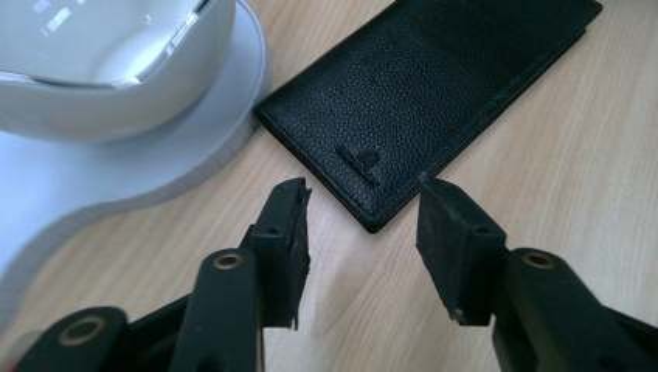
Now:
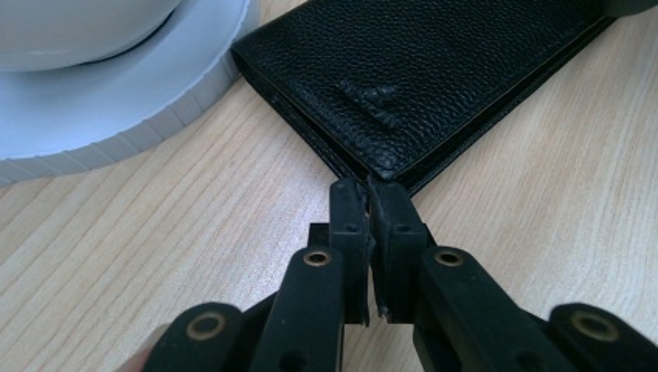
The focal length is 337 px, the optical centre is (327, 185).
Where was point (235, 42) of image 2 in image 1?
[257, 103]
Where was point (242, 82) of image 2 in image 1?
[263, 129]
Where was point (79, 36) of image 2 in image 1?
[152, 117]
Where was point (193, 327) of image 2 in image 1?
on the gripper
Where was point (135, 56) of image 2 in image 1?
[181, 117]
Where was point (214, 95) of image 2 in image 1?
[242, 141]
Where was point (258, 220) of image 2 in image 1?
hidden
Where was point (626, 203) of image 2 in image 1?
[564, 209]
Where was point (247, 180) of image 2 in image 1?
hidden
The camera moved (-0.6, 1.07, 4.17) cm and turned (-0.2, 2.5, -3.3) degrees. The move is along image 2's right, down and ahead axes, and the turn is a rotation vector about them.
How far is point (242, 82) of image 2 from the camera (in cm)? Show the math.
In image 1: (263, 129)
Lens distortion: small
Without the rotation = (263, 129) rotated by (0.2, -2.5, 3.3) degrees = (251, 123)
Disparity in y = 123 - 82 = 41 px
Pixels from centre = 123 - 185 = -62 px
Depth = (focal length · move down - pixels from centre · move ahead) / disparity = (337 · 1.07 - (-62) · 4.17) / 41 = (360.59 - (-258.54)) / 41 = 619.13 / 41 = 15.1 cm
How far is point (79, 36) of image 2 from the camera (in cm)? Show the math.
In image 1: (152, 117)
Lens distortion: small
Without the rotation = (152, 117) rotated by (0.2, -2.5, 3.3) degrees = (137, 103)
Disparity in y = 103 - 36 = 67 px
Pixels from centre = 103 - 185 = -82 px
Depth = (focal length · move down - pixels from centre · move ahead) / disparity = (337 · 1.07 - (-82) · 4.17) / 67 = (360.59 - (-341.94)) / 67 = 702.53 / 67 = 10.5 cm
